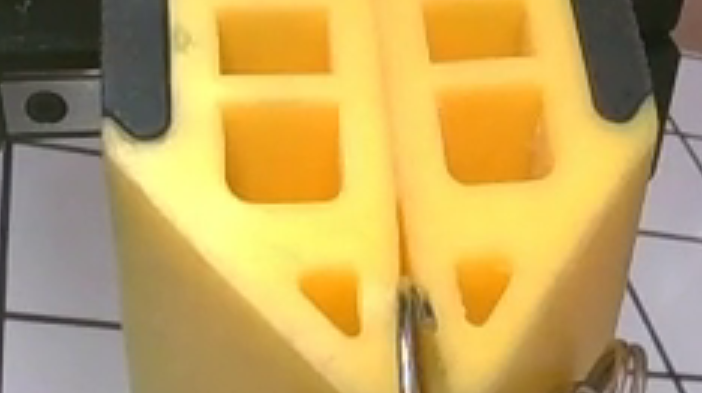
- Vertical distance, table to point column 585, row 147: 283 mm.
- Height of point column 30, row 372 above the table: 0 mm.
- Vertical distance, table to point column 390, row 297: 273 mm.
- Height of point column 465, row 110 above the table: 280 mm.
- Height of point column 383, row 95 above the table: 279 mm.
